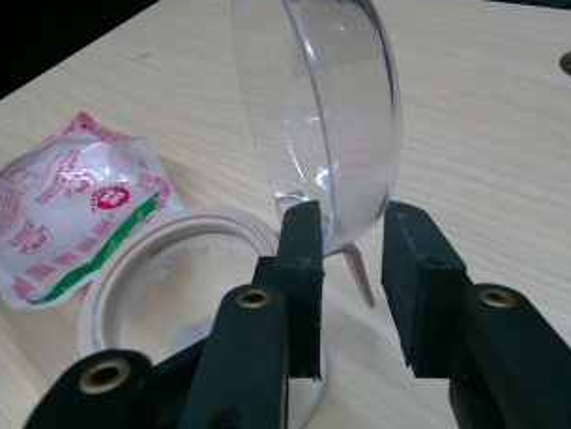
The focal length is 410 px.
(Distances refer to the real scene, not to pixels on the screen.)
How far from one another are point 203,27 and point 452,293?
51.4cm

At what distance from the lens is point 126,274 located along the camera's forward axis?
16.8cm

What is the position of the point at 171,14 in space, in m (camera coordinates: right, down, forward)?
(-0.151, -0.268, 0.552)

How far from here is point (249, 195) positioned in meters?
0.305

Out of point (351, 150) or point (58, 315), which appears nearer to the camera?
point (351, 150)

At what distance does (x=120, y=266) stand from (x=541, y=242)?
223 mm

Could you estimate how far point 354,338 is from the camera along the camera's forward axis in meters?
0.219

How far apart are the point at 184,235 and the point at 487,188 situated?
0.196m

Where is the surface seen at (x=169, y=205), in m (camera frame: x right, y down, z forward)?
(-0.072, -0.006, 0.260)

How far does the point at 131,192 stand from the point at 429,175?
196 mm

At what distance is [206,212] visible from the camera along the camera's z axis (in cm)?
17.3

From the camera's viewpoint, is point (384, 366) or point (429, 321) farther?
point (384, 366)

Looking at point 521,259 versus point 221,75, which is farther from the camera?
point 221,75

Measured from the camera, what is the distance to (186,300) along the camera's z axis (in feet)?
0.854

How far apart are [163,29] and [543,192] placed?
480 millimetres

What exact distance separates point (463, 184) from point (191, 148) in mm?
222

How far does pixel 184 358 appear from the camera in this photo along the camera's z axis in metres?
0.069

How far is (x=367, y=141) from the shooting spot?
89 mm

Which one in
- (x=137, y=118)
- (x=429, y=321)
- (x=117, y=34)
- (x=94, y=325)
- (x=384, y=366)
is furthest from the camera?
(x=117, y=34)

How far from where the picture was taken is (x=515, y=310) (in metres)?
0.065

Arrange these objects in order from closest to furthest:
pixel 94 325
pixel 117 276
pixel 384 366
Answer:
1. pixel 94 325
2. pixel 117 276
3. pixel 384 366

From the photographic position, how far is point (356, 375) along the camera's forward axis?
0.207 meters

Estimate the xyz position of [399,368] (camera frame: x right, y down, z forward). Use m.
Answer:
(0.058, 0.078, 0.204)
